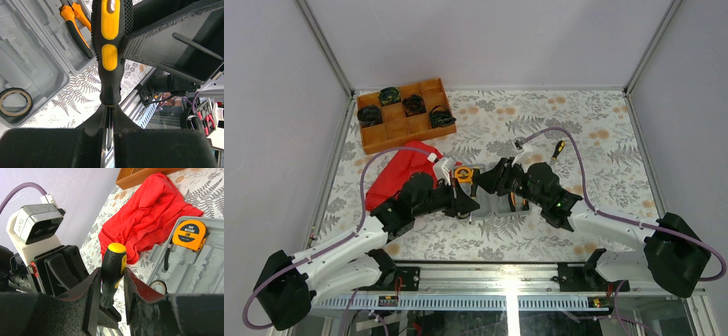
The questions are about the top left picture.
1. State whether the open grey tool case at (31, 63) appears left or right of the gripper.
Left.
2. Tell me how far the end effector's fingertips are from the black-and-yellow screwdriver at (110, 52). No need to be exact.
3 inches.
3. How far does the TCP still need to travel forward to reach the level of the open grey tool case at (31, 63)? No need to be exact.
4 inches.
